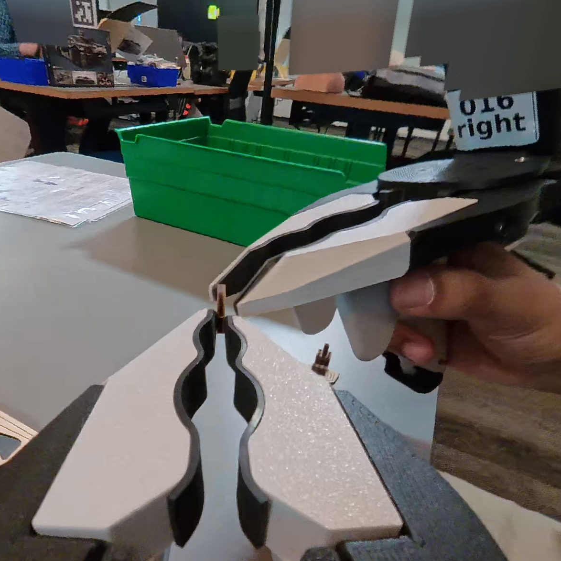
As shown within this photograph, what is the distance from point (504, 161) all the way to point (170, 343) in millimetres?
177

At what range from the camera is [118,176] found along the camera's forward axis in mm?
688

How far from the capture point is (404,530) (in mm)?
61

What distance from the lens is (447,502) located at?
2.65 inches

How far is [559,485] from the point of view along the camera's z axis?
1.119 meters

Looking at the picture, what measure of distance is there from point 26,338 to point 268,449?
10.76 inches

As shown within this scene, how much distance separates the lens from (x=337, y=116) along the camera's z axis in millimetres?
1772

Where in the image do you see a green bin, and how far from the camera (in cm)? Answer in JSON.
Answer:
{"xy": [244, 181], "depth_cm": 44.0}

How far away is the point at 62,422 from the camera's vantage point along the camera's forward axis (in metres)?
0.074

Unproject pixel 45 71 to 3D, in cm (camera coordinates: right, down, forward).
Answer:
(-130.8, -110.9, 217.6)

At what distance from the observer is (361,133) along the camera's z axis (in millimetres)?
1750

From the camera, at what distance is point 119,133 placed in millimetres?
475

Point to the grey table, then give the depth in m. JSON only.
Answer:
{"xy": [46, 290], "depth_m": 0.330}

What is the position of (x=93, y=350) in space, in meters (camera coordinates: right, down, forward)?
(-0.142, 0.053, 0.266)
